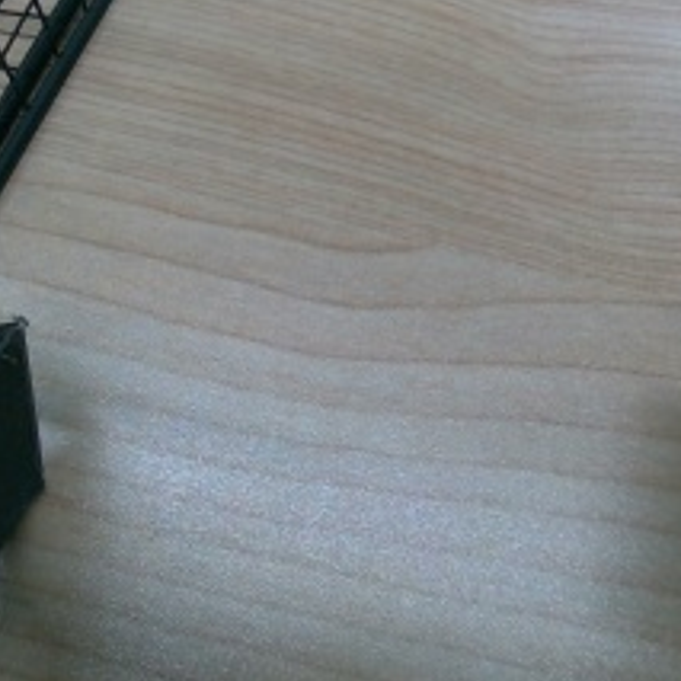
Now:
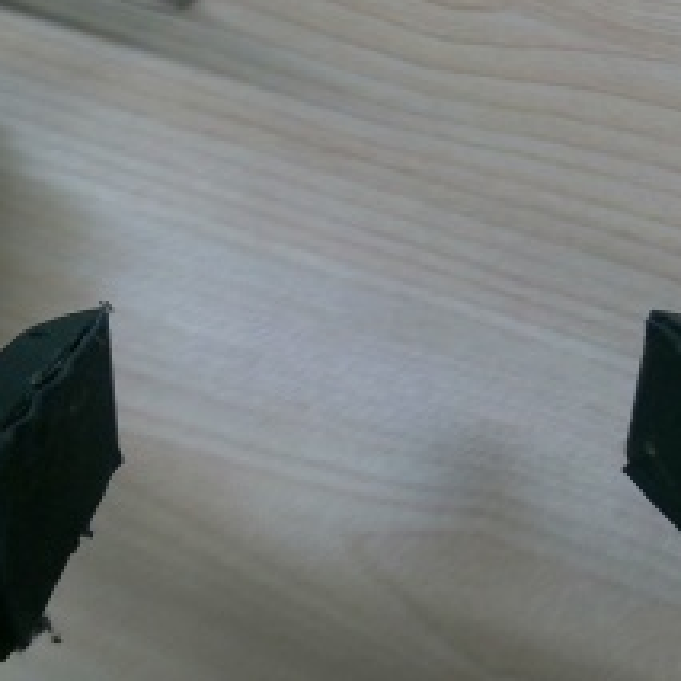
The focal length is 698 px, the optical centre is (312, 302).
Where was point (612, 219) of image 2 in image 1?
[660, 613]
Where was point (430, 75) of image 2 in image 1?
[323, 369]
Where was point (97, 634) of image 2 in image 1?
out of view
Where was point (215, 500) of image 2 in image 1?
out of view
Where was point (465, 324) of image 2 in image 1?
out of view
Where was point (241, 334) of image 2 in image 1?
out of view
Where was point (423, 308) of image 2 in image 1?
out of view
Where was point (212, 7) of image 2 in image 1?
out of view
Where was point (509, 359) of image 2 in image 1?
out of view
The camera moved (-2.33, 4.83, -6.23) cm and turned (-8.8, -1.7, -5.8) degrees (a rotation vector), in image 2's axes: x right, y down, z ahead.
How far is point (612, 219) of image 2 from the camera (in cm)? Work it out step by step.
Same point in image 1: (660, 613)
Lens distortion: small
Corrected for the turn = (660, 613) rotated by (8.8, 1.7, 5.8) degrees = (639, 528)
Disparity in y = 528 - 219 = 309 px
Pixels from centre = 528 - 302 = 226 px
Depth = (focal length * move down - pixels from centre * move ahead) / disparity = (698 * 4.83 - 226 * (-6.23)) / 309 = (3371.34 - (-1407.98)) / 309 = 4779.32 / 309 = 15.5 cm
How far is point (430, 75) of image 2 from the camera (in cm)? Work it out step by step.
Same point in image 1: (323, 369)
Lens distortion: small
Corrected for the turn = (323, 369) rotated by (8.8, 1.7, 5.8) degrees = (342, 264)
Disparity in y = 264 - 75 = 189 px
Pixels from centre = 264 - 302 = -38 px
Depth = (focal length * move down - pixels from centre * move ahead) / disparity = (698 * 4.83 - (-38) * (-6.23)) / 189 = (3371.34 - 236.74) / 189 = 3134.6 / 189 = 16.6 cm
